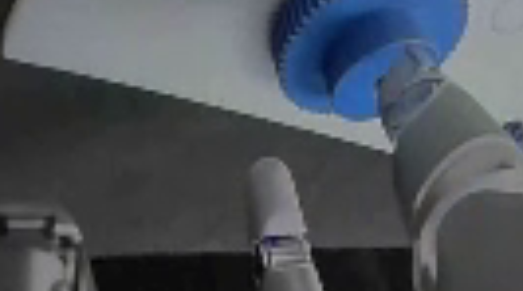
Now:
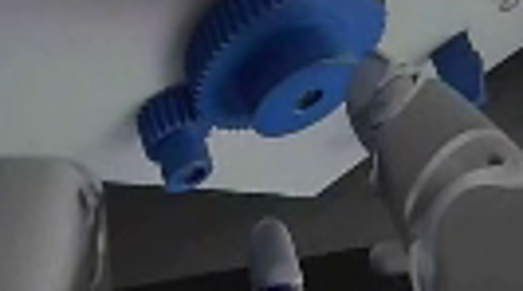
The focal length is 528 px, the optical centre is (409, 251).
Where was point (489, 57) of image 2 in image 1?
out of view
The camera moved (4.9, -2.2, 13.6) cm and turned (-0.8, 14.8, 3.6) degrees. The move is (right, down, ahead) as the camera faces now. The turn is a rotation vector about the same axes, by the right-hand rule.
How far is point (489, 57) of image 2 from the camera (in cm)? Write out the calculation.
Same point in image 1: out of view, so can't triangulate
Depth by eye ~ 26.2 cm
